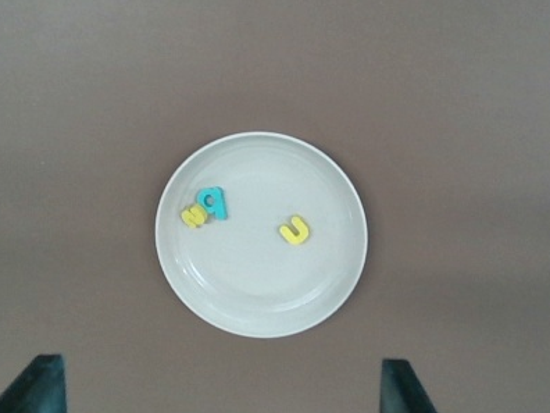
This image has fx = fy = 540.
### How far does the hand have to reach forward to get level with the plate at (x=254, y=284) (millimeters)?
Around 359 millimeters forward.

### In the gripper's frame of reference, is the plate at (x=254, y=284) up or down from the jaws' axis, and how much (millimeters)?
It's 90 millimeters down in the gripper's frame.

